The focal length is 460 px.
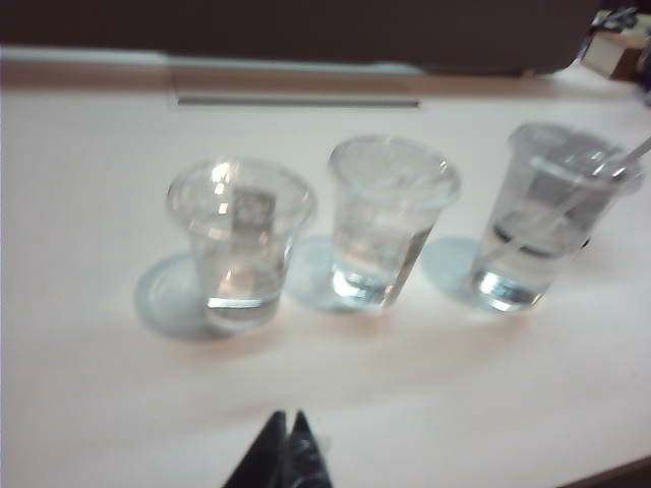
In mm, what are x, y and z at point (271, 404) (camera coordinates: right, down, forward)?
(-42, 106, 309)

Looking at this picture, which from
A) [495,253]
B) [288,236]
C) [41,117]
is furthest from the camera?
[41,117]

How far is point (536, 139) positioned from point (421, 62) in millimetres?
577

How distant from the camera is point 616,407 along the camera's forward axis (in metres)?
0.353

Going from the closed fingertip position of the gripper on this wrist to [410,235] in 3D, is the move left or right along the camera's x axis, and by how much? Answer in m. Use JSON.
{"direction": "right", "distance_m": 0.064}

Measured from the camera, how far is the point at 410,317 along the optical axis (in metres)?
0.390

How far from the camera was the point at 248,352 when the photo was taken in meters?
0.337

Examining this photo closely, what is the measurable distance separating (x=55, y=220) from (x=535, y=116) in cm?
74.4

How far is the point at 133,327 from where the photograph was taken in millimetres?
338

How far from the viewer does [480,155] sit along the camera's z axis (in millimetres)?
655

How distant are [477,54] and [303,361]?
2.530ft

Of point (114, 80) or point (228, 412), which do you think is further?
point (114, 80)

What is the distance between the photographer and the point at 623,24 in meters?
1.114

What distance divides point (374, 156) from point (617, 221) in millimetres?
398

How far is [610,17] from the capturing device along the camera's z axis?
1134 mm

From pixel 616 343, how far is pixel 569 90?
71.9cm

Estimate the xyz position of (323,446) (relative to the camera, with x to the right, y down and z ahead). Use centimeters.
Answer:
(-0.6, 12.7, 29.2)

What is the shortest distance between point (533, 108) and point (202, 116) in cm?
58.4

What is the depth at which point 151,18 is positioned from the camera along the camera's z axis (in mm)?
672

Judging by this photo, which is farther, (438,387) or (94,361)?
(438,387)

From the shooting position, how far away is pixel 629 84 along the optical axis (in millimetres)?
1062

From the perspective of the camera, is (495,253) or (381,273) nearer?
(381,273)

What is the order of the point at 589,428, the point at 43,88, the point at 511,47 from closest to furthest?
the point at 589,428
the point at 43,88
the point at 511,47

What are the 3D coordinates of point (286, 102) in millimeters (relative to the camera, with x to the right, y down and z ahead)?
(-71, -213, 687)

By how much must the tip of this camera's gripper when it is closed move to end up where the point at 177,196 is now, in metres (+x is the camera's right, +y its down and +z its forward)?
(-0.089, -0.068, 0.197)

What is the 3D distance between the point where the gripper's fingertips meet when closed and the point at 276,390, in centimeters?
23.3

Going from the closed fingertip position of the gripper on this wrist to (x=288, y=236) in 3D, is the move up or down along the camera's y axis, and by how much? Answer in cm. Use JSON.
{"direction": "up", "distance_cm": 4.4}
